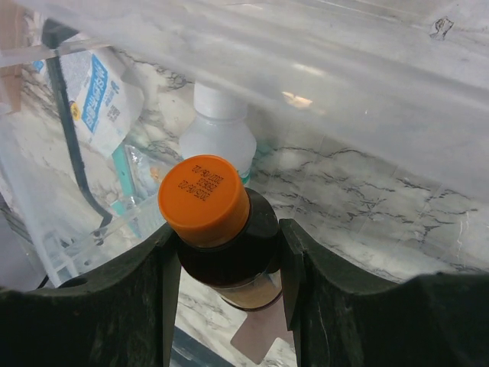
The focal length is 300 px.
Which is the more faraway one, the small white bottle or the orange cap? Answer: the small white bottle
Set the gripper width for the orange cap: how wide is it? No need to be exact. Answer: ~26 mm
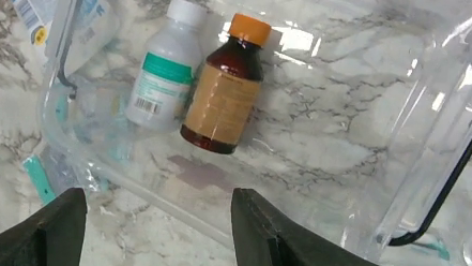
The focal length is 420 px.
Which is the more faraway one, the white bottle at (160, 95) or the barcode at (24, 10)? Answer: the barcode
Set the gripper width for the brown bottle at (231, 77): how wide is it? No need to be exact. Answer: ~42 mm
